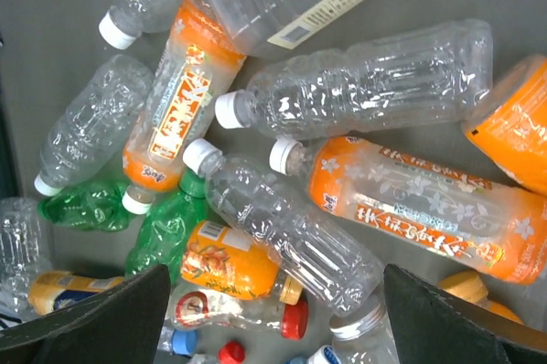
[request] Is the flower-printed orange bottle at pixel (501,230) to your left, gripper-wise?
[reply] nope
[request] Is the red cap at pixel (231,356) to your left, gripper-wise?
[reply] yep
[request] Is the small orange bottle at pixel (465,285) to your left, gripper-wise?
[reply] nope
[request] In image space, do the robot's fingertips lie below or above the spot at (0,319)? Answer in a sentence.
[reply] In the picture, the robot's fingertips are above the spot at (0,319).
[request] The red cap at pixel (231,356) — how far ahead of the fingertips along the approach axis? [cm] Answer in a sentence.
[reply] Projected onto the approach axis, the distance from the fingertips to the red cap at pixel (231,356) comes to 6.9 cm.
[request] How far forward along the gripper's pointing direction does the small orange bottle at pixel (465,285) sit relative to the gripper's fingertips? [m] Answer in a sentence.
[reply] The fingertips would draw even with the small orange bottle at pixel (465,285) after a forward move of 0.062 m.
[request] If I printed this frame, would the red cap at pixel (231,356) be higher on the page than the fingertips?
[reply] Nope.
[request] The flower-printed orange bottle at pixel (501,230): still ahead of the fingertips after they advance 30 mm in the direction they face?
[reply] yep
